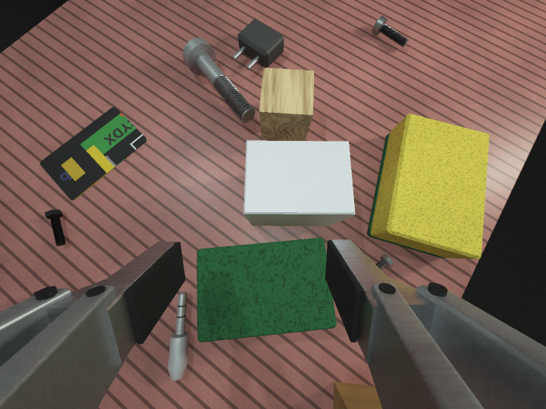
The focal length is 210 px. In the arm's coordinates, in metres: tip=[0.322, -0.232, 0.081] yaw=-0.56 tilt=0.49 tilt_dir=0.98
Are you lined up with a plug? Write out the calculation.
Plug: at (179, 342)
Where the gripper would land: (258, 258)
Error right in the image ≈ -0.059 m
Error up in the image ≈ -0.059 m
Image right, in the arm's axes = (cos(yaw), sin(yaw)) = (cos(-0.56), sin(-0.56)) = (0.847, -0.531)
Image up, in the arm's axes = (-sin(yaw), cos(yaw)) = (0.531, 0.847)
Move = error right · image right + error up · image up = -0.059 · (0.847, -0.531) + (-0.059) · (0.531, 0.847) = (-0.081, -0.019) m
New position = tip + move = (0.322, -0.232) + (-0.081, -0.019) = (0.241, -0.251) m
Distance to move = √((-0.081)² + (-0.019)²) = 0.083 m
Lined up (within 0.02 m)? 0.083 ≥ 0.02, so no
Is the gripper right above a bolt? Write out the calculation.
Bolt: at (384, 261)
Where the gripper would land: (258, 258)
Error right in the image ≈ 0.102 m
Error up in the image ≈ -0.005 m
Image right, in the arm's axes = (cos(yaw), sin(yaw)) = (cos(-0.56), sin(-0.56)) = (0.847, -0.531)
Image up, in the arm's axes = (-sin(yaw), cos(yaw)) = (0.531, 0.847)
Move = error right · image right + error up · image up = 0.102 · (0.847, -0.531) + (-0.005) · (0.531, 0.847) = (0.084, -0.058) m
New position = tip + move = (0.322, -0.232) + (0.084, -0.058) = (0.406, -0.290) m
Distance to move = √(0.084² + (-0.058)²) = 0.102 m
Lined up (within 0.02 m)? 0.102 ≥ 0.02, so no
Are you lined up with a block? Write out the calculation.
Block: at (298, 182)
Where the gripper would land: (258, 258)
Error right in the image ≈ 0.027 m
Error up in the image ≈ 0.046 m
Image right, in the arm's axes = (cos(yaw), sin(yaw)) = (cos(-0.56), sin(-0.56)) = (0.847, -0.531)
Image up, in the arm's axes = (-sin(yaw), cos(yaw)) = (0.531, 0.847)
Move = error right · image right + error up · image up = 0.027 · (0.847, -0.531) + 0.046 · (0.531, 0.847) = (0.047, 0.025) m
New position = tip + move = (0.322, -0.232) + (0.047, 0.025) = (0.369, -0.207) m
Distance to move = √(0.047² + 0.025²) = 0.053 m
Lined up (within 0.02 m)? 0.053 ≥ 0.02, so no
